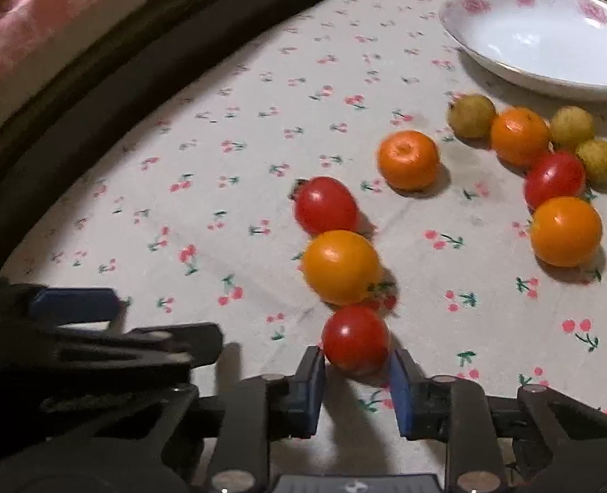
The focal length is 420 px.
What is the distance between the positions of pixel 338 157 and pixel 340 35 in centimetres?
16.5

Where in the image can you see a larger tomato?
(326, 204)

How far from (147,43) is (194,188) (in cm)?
16.6

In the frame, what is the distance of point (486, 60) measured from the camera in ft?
0.751

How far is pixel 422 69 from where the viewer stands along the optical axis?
0.939 ft

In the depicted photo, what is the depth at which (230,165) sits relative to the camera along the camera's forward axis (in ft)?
0.895

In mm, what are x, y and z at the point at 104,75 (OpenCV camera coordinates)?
(-173, -144, 307)

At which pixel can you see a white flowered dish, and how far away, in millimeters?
(556,39), 272 millimeters

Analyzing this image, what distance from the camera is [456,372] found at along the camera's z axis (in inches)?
6.29

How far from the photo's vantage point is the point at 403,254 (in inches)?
7.90

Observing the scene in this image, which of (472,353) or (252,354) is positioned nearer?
(472,353)

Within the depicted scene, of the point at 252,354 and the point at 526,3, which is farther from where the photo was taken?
the point at 526,3

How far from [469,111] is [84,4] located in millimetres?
291

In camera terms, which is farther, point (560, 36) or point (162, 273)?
point (560, 36)

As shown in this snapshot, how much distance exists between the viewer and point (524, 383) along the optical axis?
5.84 inches

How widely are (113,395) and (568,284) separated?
191mm

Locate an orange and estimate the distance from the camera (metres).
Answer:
(341,267), 0.175 metres

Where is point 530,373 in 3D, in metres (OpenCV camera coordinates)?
(0.093, 0.053, 0.150)

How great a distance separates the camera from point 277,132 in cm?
28.0

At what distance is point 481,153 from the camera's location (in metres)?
0.225
